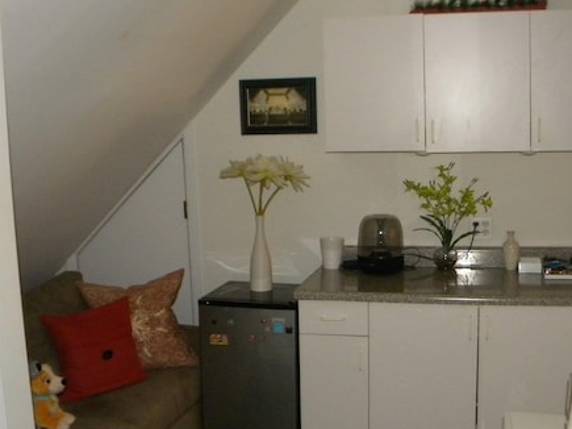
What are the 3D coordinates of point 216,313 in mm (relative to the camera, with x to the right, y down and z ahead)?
(-329, 471, 3192)

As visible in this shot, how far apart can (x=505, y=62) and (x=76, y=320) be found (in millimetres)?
2260

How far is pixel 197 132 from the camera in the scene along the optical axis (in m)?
3.74

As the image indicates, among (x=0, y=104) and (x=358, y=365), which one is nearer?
(x=0, y=104)

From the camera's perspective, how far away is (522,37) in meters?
3.01

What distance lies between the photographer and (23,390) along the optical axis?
72.2 inches

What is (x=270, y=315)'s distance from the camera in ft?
10.2

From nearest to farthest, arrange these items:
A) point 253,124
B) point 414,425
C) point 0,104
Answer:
point 0,104 → point 414,425 → point 253,124

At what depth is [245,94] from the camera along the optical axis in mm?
3638

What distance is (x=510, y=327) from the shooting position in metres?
2.84

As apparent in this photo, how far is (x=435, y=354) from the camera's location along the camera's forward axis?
292 cm

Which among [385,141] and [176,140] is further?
[176,140]

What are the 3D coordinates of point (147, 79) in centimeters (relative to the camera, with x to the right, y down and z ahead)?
(-56, -55, 276)

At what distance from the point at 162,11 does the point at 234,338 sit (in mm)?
1542

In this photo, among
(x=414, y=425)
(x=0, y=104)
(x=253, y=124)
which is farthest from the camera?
(x=253, y=124)

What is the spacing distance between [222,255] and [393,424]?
1.37 meters

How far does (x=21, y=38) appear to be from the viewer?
1.83m

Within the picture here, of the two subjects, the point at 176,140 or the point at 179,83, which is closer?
the point at 179,83

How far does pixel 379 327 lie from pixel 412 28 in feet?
4.52

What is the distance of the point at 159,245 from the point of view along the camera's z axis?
3.90 meters

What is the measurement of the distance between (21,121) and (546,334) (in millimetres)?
2202

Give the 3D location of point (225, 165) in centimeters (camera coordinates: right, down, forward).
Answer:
(-33, -27, 372)

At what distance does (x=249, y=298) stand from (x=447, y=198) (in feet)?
3.59
